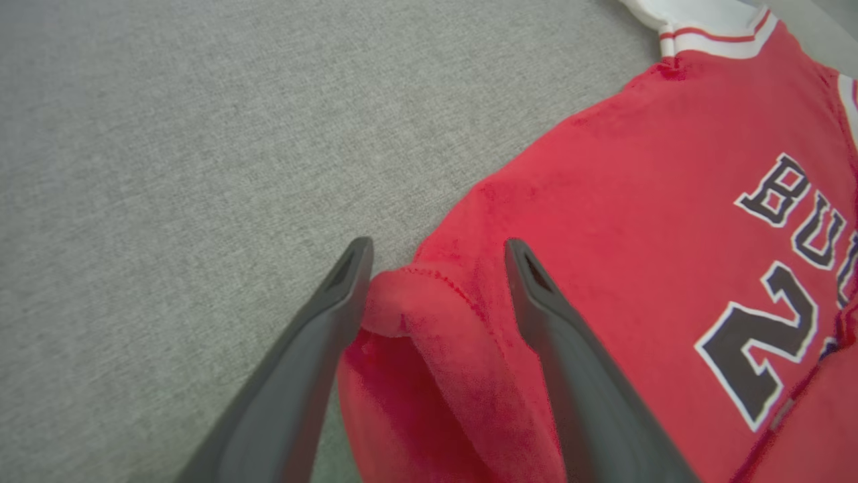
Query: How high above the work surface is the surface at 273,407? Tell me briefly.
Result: Measured up from the work surface, the surface at 273,407 is at 4.5 centimeters.
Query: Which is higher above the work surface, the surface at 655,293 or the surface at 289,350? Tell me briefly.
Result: Of the surface at 655,293 and the surface at 289,350, the surface at 289,350 is higher.
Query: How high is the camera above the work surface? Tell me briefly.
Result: The lens's height over the work surface is 11.5 centimeters.
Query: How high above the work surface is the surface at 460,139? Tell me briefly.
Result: Measured up from the work surface, the surface at 460,139 is at 0.0 centimeters.
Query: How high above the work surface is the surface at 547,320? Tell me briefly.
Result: Measured up from the work surface, the surface at 547,320 is at 4.2 centimeters.
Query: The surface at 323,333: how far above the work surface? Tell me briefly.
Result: The surface at 323,333 is 3.7 centimeters above the work surface.
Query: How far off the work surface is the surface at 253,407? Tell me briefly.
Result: Relative to the work surface, the height of the surface at 253,407 is 4.6 centimeters.
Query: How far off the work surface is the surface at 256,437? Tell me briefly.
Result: Relative to the work surface, the height of the surface at 256,437 is 4.8 centimeters.
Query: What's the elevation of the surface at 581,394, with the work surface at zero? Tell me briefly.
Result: The surface at 581,394 is 5.0 centimeters above the work surface.
